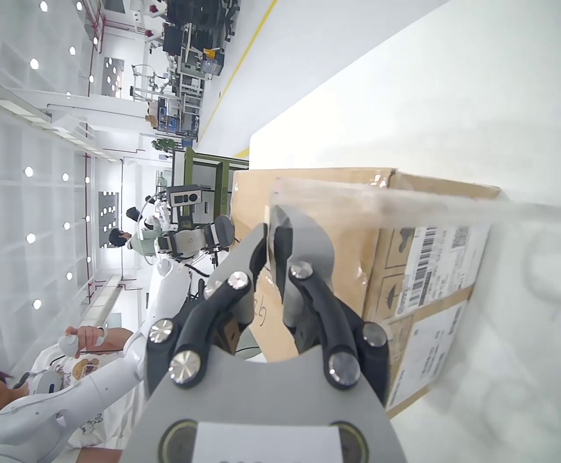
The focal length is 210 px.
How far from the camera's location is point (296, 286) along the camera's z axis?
83 mm

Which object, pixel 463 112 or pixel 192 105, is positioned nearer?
pixel 463 112

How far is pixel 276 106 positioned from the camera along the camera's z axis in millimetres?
1949

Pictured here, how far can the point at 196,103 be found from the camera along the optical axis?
5.223 metres

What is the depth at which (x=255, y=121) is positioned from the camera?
7.850ft

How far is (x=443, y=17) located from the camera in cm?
20.6

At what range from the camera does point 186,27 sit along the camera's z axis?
3340mm

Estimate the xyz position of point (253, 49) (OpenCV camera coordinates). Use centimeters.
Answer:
(-23.5, -219.8, 249.2)

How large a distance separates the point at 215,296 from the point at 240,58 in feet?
12.388

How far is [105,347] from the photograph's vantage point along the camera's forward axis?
66.8 cm

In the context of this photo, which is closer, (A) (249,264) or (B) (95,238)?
(A) (249,264)

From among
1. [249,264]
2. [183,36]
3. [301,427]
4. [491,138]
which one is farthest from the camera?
[183,36]

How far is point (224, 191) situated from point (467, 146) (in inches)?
67.39

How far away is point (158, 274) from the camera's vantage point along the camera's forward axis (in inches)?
18.72

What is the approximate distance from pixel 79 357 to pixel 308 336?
0.917 meters

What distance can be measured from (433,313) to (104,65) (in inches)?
314.54

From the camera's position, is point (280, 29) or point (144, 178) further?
point (144, 178)

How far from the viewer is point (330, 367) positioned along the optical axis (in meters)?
0.056

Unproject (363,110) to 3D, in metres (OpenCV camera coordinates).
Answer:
(0.145, -0.182, 0.320)

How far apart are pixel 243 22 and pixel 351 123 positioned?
12.522 feet

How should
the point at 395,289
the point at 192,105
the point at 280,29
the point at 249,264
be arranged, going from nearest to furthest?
the point at 249,264 < the point at 395,289 < the point at 280,29 < the point at 192,105

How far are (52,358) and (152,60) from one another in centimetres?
665.6

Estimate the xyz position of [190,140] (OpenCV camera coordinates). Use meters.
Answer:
(-2.268, -2.314, 5.683)
